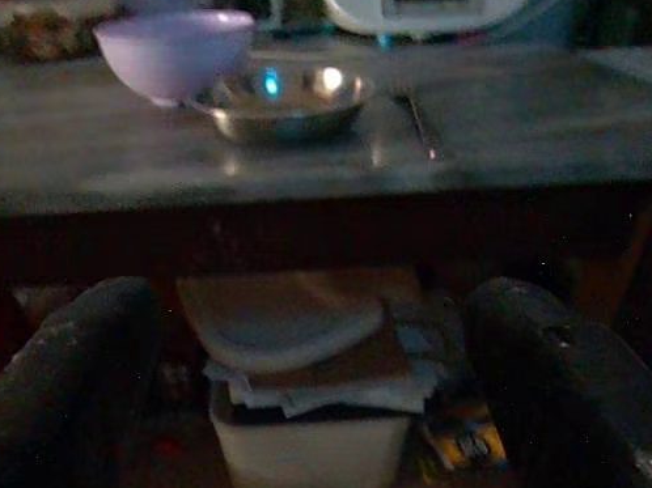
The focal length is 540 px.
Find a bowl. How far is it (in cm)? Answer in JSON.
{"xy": [166, 56], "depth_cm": 41.9}
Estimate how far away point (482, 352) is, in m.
0.10
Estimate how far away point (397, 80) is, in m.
0.51
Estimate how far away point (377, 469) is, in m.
0.90
